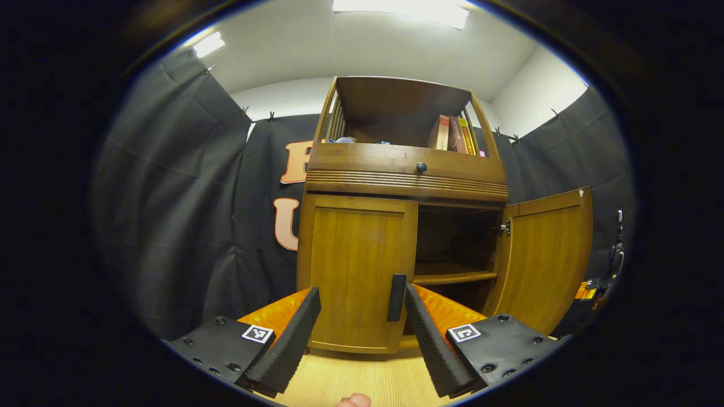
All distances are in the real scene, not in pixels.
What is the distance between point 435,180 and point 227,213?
3.237 feet

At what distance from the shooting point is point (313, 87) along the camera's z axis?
1.674m

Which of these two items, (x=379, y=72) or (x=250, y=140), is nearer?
(x=250, y=140)

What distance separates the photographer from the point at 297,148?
98.7 centimetres

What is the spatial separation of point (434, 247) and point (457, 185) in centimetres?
40.4

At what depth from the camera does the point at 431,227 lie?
2.365 ft

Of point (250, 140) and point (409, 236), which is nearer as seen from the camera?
point (409, 236)

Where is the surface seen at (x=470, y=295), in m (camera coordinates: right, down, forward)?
(0.399, 0.367, 0.490)

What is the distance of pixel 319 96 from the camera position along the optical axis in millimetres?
1640

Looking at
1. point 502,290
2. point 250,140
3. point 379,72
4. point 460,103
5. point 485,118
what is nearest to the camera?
point 502,290

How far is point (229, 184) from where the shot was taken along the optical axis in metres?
0.813

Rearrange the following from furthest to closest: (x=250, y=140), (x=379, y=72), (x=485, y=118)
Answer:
(x=379, y=72) > (x=250, y=140) > (x=485, y=118)

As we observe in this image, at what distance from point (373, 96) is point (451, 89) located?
363 millimetres

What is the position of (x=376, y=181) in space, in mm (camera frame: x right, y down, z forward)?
(37, -69, 426)

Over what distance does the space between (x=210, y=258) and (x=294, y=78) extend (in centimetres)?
257.5

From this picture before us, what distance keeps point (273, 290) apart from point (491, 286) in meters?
1.103

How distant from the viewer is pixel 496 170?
414 mm

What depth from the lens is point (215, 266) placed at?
2.132 ft

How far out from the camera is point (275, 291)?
899 millimetres

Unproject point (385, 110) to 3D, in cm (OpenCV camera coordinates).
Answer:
(12.1, -53.5, 76.5)

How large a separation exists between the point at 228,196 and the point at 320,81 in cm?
192.5

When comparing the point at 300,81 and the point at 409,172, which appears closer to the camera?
the point at 409,172

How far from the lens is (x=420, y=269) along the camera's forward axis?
1.750 feet
